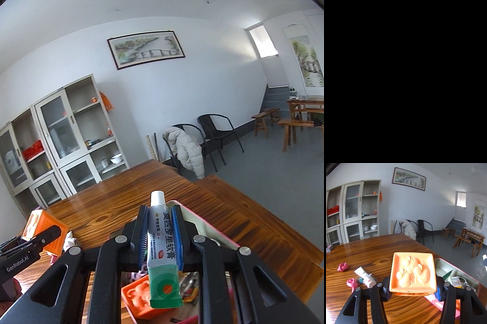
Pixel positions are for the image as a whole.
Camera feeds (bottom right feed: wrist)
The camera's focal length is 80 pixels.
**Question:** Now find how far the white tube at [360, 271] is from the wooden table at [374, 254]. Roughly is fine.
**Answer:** Around 0.17 meters.

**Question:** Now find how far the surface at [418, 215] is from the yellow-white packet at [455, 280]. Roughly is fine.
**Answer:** Around 2.34 meters.

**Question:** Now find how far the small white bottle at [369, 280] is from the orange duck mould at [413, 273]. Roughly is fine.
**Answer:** Around 0.21 meters.

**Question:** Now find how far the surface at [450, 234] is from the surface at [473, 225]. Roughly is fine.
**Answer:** Around 1.53 meters.

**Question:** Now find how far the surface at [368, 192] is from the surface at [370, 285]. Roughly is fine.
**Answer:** Around 1.79 meters.

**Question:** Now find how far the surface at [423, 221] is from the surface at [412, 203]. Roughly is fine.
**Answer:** Around 0.75 meters.

